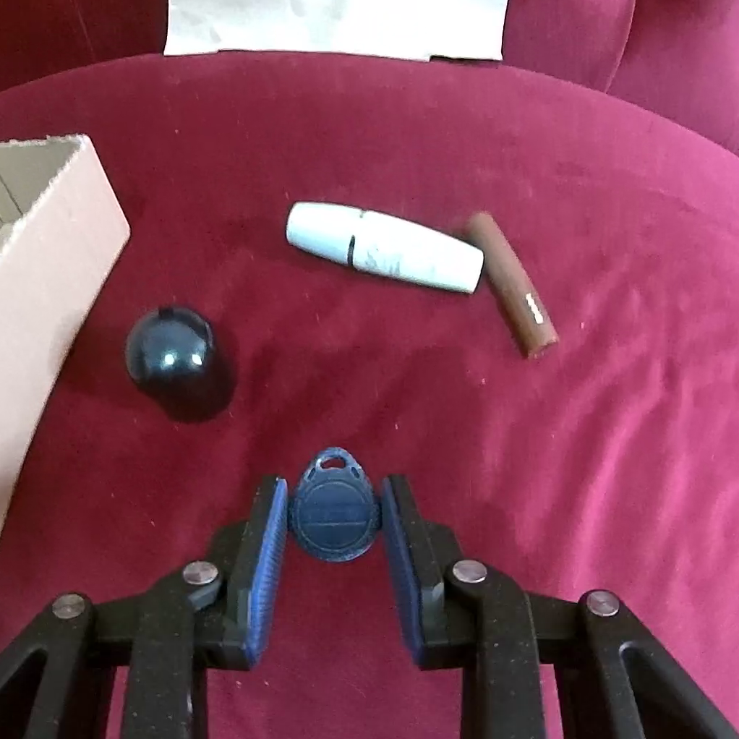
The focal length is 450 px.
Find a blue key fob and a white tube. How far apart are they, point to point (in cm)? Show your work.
Blue key fob: at (334, 517), depth: about 12.1 cm
White tube: at (387, 248), depth: about 18.6 cm
Offset across the image: about 9.7 cm
Depth offset = 18.6 - 12.1 = 6.5 cm
Distance = sqrt(offset across the image^2 + depth offset^2) = sqrt(9.7^2 + 6.5^2) = 11.7 cm
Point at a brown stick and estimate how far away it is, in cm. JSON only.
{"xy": [513, 284], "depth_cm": 18.5}
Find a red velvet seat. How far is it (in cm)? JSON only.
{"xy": [669, 450], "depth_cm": 16.8}
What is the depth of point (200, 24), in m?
0.306
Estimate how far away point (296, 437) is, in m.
0.175
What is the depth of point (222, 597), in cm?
7.6
